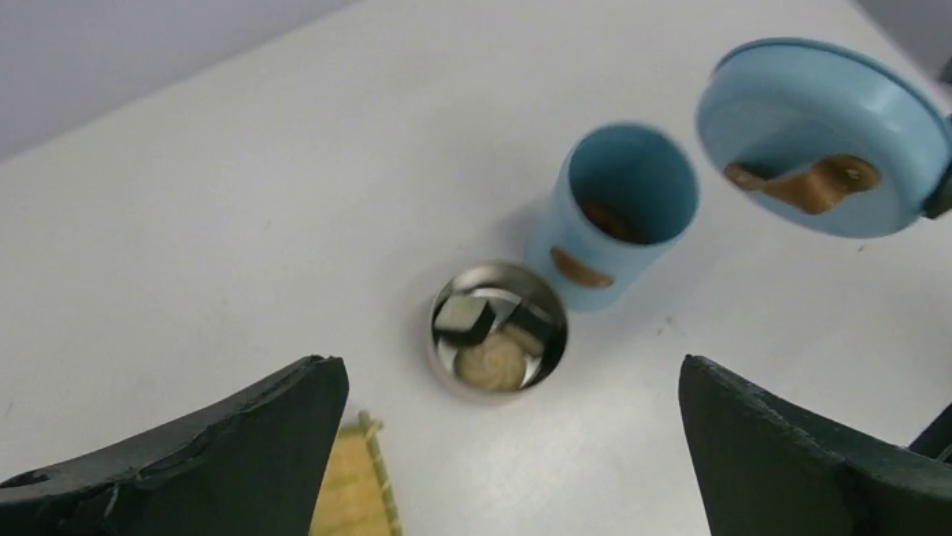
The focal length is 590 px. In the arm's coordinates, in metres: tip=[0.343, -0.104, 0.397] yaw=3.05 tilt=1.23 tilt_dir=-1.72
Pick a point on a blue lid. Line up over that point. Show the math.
Blue lid: at (804, 107)
Going straight down, the gripper lands at: (439, 470)
Error right in the image ~ 0.117 m
Error up in the image ~ 0.111 m
Image right, in the arm's axes = (cos(yaw), sin(yaw)) = (cos(3.05), sin(3.05)) = (-0.996, 0.091)
Image up, in the arm's axes = (-sin(yaw), cos(yaw)) = (-0.091, -0.996)
Move = error right * image right + error up * image up = 0.117 * (-0.996, 0.091) + 0.111 * (-0.091, -0.996) = (-0.127, -0.100) m
Target = tip + move = (0.343, -0.104) + (-0.127, -0.100) = (0.216, -0.204) m
Length of the move = sqrt((-0.127)**2 + (-0.100)**2) = 0.162 m
Lined up already (within 0.02 m)? 0.162 >= 0.02, so no
